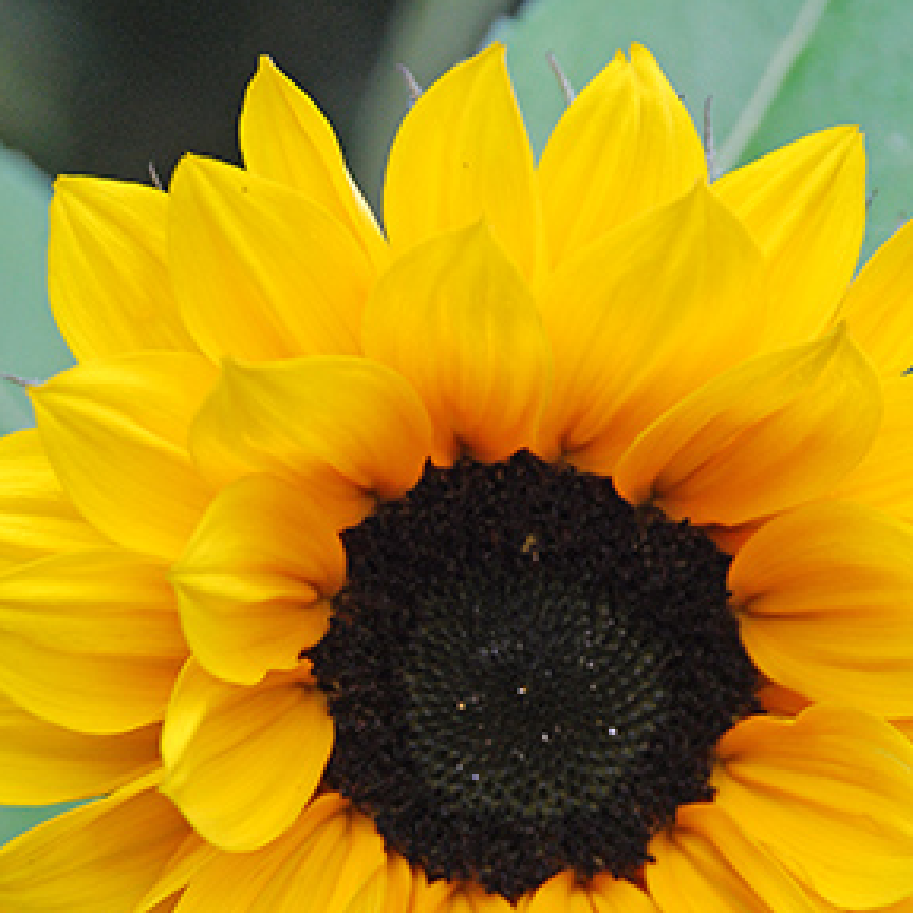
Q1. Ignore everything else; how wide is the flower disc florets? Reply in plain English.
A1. That'd be about 53mm.

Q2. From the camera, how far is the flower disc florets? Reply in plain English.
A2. 297mm.

